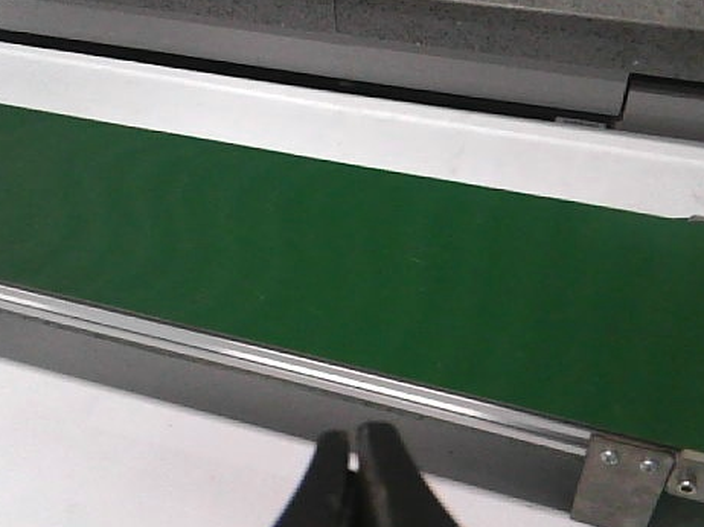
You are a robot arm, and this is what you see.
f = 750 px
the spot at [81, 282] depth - 0.383 meters.
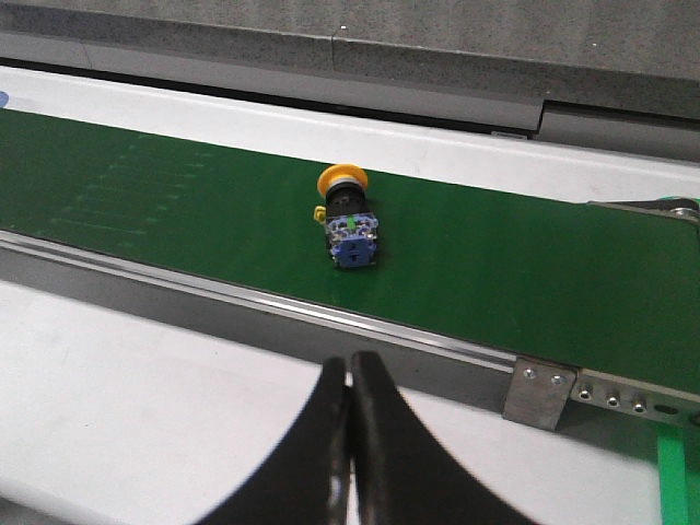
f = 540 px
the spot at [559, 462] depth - 0.335 meters.
